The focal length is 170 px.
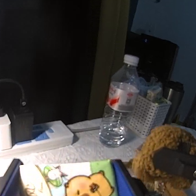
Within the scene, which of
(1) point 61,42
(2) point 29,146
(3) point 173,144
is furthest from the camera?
(1) point 61,42

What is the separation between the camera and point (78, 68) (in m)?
1.00

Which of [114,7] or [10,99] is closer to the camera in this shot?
[10,99]

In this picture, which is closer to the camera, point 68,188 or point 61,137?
point 68,188

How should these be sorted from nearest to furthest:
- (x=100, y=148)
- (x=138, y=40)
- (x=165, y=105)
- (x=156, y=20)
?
(x=100, y=148) < (x=165, y=105) < (x=138, y=40) < (x=156, y=20)

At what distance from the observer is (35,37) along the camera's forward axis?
0.72 metres

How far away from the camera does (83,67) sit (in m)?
1.01

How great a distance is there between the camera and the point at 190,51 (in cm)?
184.5

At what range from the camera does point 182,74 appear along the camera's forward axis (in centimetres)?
195.2

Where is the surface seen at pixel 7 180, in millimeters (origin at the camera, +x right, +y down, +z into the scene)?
(-49, 46, 75)

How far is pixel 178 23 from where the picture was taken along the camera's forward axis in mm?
1821

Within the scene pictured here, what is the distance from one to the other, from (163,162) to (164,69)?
179.4cm

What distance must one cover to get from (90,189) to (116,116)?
287 mm

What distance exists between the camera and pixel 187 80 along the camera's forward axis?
1.94m

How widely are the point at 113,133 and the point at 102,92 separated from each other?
663 millimetres

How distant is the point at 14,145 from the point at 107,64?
2.617 ft

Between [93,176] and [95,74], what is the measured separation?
3.013 ft

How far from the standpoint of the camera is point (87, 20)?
91.6 centimetres

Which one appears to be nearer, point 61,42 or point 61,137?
point 61,137

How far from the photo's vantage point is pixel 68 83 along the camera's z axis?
3.248 ft

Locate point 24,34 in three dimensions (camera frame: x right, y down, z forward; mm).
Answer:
(-313, -300, 667)

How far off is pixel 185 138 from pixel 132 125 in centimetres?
39.1

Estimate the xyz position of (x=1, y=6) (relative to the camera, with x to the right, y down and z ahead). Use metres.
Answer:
(-0.366, -0.396, 0.531)
